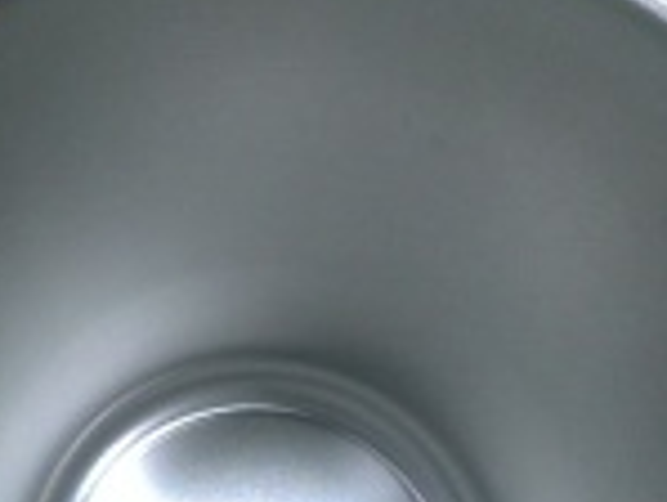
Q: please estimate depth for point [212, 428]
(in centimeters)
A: 11.5 centimeters
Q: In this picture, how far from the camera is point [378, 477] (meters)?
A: 0.113 meters
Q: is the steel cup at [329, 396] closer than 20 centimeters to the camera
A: yes
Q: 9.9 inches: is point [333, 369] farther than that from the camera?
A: no
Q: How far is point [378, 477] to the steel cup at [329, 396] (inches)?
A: 0.4 inches
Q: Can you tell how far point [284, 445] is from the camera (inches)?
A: 4.5 inches
